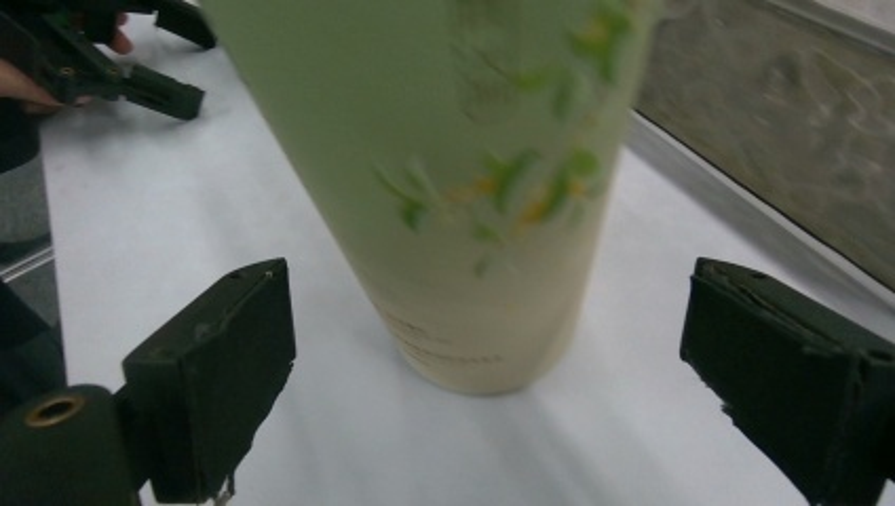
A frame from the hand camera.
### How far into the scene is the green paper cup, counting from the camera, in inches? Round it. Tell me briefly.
About 3 inches from the camera.

